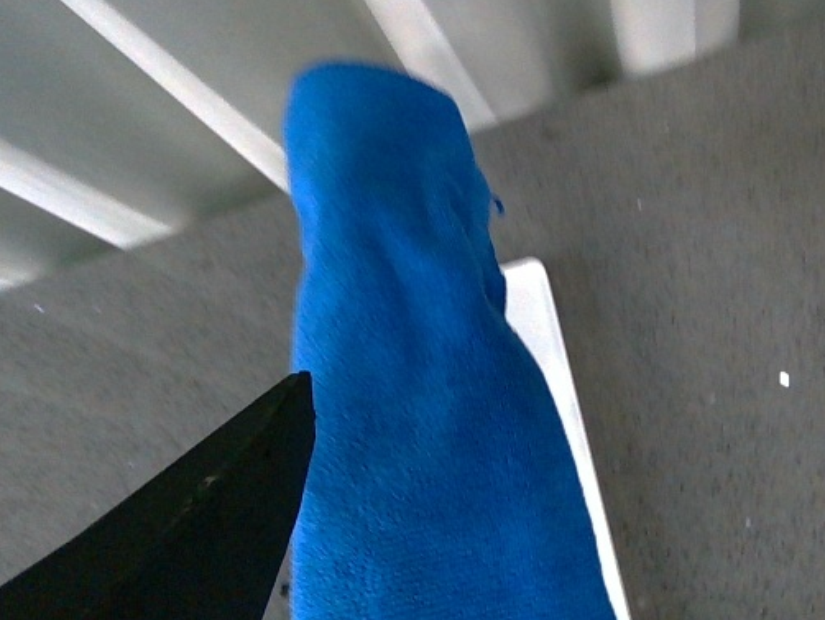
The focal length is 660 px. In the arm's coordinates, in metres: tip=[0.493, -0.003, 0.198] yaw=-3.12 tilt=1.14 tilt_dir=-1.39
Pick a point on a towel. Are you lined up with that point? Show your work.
Towel: at (444, 533)
Going straight down, the gripper lands at: (697, 605)
Error right in the image ≈ -0.071 m
Error up in the image ≈ 0.008 m
Image right, in the arm's axes = (cos(yaw), sin(yaw)) = (cos(-3.12), sin(-3.12)) = (-1.000, -0.022)
Image up, in the arm's axes = (-sin(yaw), cos(yaw)) = (0.022, -1.000)
Move = error right * image right + error up * image up = -0.071 * (-1.000, -0.022) + 0.008 * (0.022, -1.000) = (0.071, -0.006) m
Target = tip + move = (0.493, -0.003) + (0.071, -0.006) = (0.564, -0.009) m
Length of the move = sqrt(0.071^2 + (-0.006)^2) = 0.071 m
Lined up (within 0.02 m)? 0.071 >= 0.02, so no
